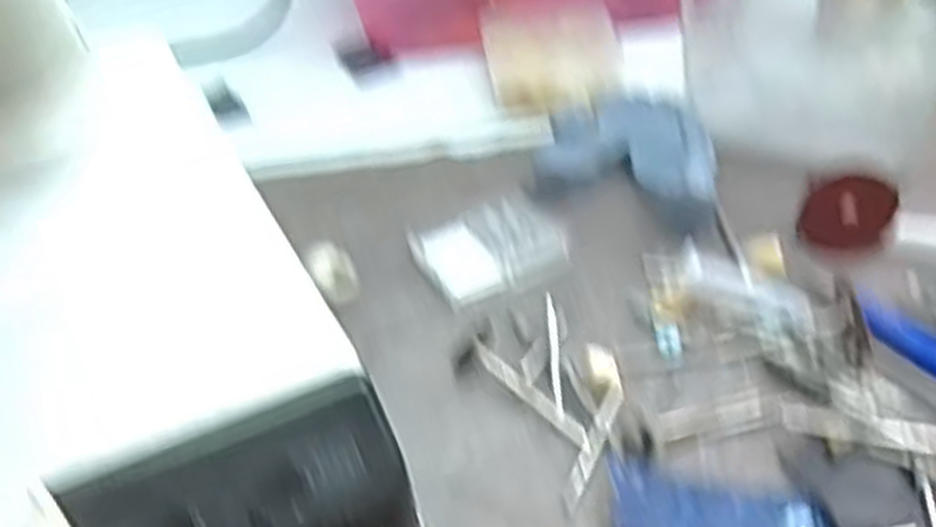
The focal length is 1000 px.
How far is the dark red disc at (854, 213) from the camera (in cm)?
32.5
